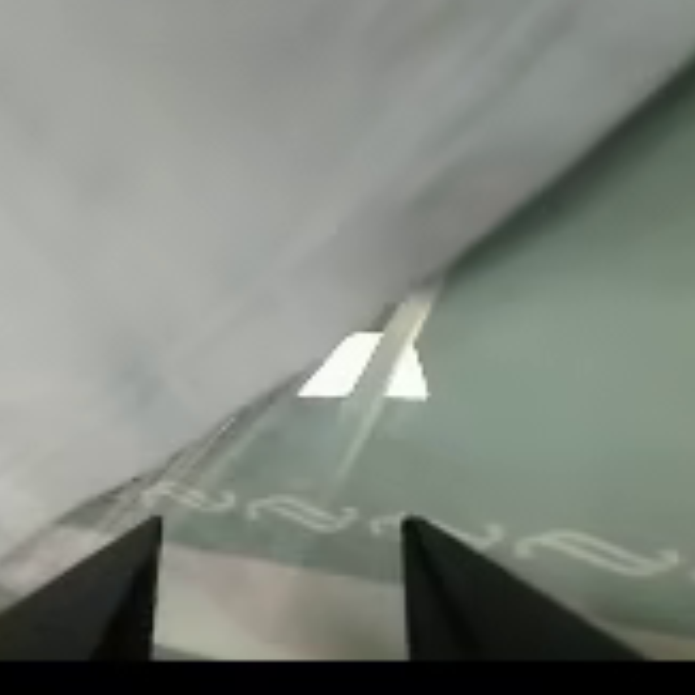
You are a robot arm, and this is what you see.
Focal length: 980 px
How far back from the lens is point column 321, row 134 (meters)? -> 0.197 m
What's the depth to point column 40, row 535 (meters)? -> 0.348 m
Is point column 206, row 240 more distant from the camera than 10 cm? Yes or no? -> Yes
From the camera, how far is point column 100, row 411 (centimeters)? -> 28.7 cm
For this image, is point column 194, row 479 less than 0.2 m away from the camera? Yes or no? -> No
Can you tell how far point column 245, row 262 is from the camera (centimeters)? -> 22.6 cm
